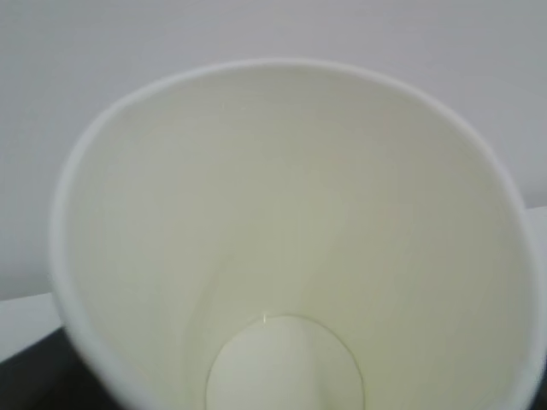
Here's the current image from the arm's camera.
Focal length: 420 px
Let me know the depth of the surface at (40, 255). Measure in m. ~0.238 metres
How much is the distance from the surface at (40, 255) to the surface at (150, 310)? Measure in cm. ~15.9 centimetres
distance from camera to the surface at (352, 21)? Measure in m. ~0.219 metres
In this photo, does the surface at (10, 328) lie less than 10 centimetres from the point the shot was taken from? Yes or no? no
